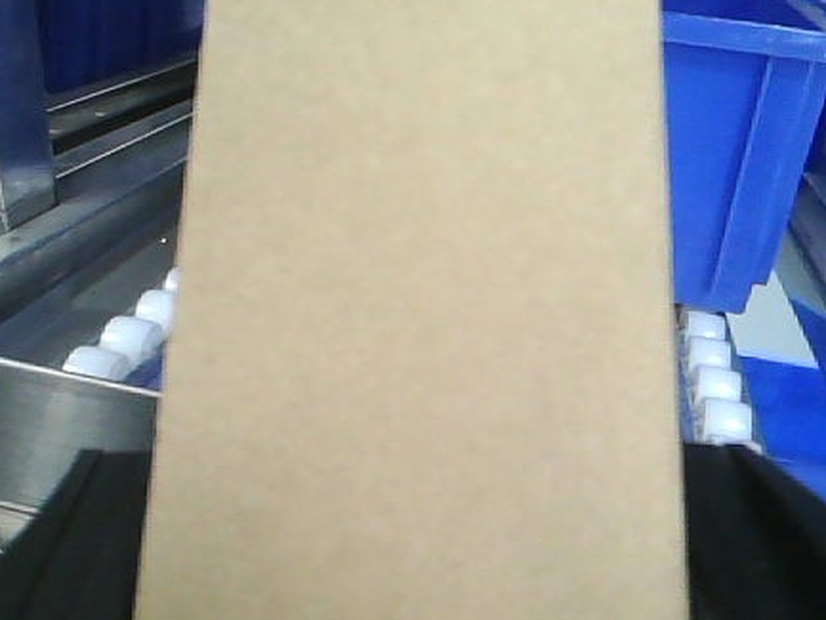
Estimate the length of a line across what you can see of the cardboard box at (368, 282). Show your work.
True size ≈ 4.6 cm
Edge pixels: (182, 282), (670, 282)
Size in pixels = 670 - 182 = 488 px
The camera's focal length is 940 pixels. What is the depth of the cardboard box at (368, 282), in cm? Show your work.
Distance from the camera = focal length * true size / size in pixels = 940 * 4.6 / 488 = 8.9 cm
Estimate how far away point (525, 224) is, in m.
0.089
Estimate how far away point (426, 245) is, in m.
0.089
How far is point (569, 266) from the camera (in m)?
0.088
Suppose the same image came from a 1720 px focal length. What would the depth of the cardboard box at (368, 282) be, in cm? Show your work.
Distance from the camera = focal length * true size / size in pixels = 1720 * 4.6 / 488 = 16.2 cm
